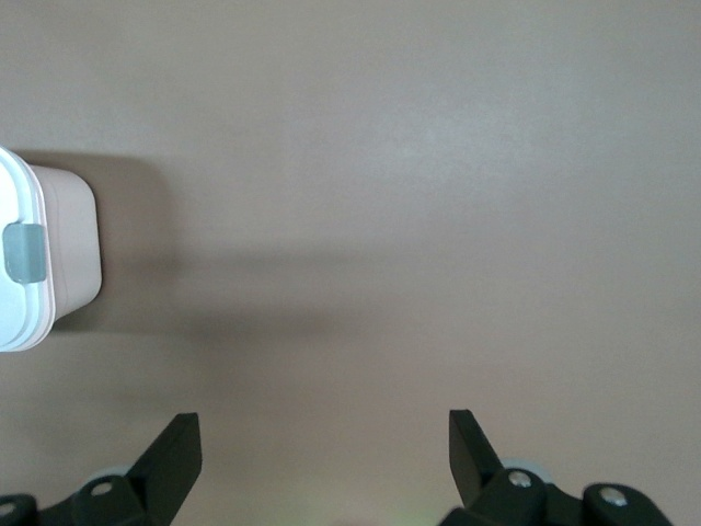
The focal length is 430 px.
The lid at pixel (25,298) — how far ahead of the fingertips along the approach axis? Answer in cm. Answer in JSON. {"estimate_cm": 26.2}
Camera view: the lid at pixel (25,298) left or right of the gripper? Answer in JSON. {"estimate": "left"}
